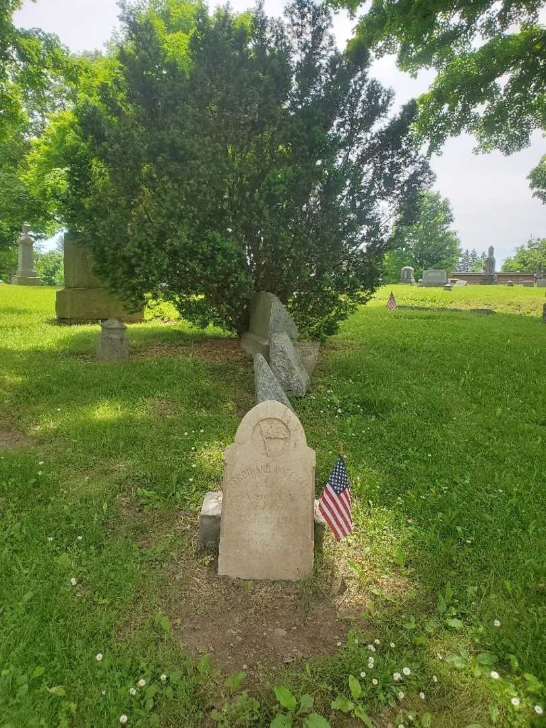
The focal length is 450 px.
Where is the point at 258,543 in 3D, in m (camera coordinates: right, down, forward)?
(-0.10, 1.27, 3.20)

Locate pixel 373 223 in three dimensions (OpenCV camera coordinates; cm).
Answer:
(162, -228, 731)

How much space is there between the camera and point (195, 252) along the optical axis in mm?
6855

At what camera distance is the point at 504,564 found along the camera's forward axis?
10.4 feet

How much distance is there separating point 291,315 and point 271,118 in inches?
121

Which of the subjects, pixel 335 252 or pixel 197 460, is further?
pixel 335 252

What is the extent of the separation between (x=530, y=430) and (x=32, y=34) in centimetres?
1336

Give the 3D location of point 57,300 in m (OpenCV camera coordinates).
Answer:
(-5.43, -1.61, 11.38)

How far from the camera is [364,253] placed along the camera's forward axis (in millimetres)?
7406

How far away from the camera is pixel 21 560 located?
3064 mm

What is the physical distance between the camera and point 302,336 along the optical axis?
8.34 meters

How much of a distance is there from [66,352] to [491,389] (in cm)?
709

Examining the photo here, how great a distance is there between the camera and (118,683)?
2.26m

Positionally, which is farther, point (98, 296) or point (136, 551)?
point (98, 296)

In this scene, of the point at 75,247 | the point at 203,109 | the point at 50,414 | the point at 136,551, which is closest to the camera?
the point at 136,551

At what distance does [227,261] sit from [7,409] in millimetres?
3569

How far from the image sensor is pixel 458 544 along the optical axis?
3418 millimetres

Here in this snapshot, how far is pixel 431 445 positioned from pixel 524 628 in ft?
7.76

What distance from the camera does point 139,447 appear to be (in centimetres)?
466

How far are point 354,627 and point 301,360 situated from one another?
4.40 metres

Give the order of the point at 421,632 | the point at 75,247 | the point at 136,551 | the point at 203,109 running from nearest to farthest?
the point at 421,632 < the point at 136,551 < the point at 203,109 < the point at 75,247

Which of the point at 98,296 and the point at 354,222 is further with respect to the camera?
the point at 98,296

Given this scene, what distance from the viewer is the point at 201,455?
4.58 m
